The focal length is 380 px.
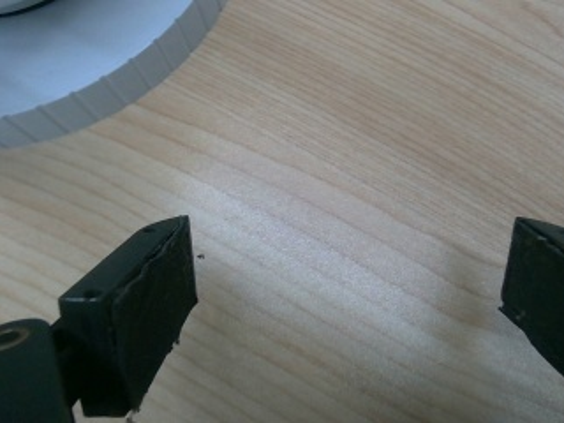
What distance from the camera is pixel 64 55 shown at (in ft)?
0.415

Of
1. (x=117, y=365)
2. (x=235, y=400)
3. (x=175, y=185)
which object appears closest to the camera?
(x=117, y=365)

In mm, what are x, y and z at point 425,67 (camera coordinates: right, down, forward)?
(51, -51, 131)

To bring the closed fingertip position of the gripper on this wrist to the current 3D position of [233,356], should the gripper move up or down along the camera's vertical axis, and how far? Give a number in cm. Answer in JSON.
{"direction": "down", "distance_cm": 3.4}

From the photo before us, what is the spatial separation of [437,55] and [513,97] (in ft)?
0.098

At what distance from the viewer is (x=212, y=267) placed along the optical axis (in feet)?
0.382

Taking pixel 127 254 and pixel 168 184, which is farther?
pixel 168 184

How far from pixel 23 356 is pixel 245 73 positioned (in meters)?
0.107

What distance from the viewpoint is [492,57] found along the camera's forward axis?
130 millimetres

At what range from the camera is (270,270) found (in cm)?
11.5

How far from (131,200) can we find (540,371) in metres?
0.130

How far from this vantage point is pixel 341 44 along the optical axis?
0.447ft

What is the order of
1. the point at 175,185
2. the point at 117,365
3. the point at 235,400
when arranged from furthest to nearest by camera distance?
the point at 175,185, the point at 235,400, the point at 117,365

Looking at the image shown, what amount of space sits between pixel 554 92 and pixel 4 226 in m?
0.185

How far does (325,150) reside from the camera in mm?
124

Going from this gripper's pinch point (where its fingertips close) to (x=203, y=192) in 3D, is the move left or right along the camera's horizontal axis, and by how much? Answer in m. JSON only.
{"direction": "left", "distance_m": 0.043}

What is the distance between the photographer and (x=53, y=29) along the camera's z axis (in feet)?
0.428

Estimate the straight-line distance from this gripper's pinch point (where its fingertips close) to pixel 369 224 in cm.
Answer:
1.0

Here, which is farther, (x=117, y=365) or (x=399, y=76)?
(x=399, y=76)

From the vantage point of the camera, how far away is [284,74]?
13.4 cm

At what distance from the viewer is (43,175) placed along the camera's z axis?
0.130 m

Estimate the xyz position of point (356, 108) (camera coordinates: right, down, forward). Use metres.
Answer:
(0.026, -0.035, 0.128)

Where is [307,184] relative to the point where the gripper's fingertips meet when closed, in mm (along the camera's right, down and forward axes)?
(-10, -15, 10)

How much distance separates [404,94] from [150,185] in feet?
0.294

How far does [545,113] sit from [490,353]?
0.267 ft

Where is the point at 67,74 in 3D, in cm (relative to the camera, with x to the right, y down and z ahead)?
(-6.6, -4.2, 12.4)

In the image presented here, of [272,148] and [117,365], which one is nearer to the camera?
[117,365]
